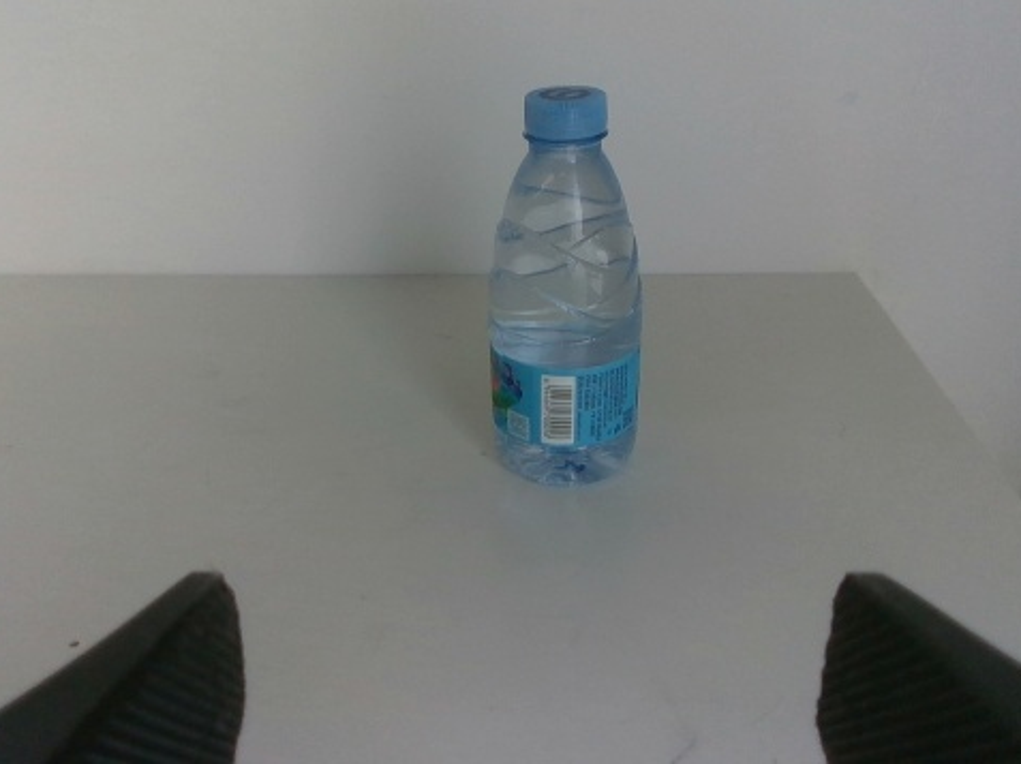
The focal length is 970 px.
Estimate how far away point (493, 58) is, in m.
0.562
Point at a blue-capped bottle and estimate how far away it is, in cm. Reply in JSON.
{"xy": [564, 272], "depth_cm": 36.5}
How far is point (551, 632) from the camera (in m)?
0.341
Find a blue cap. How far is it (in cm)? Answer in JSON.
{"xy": [564, 110], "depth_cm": 34.7}
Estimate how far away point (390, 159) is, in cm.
59.7
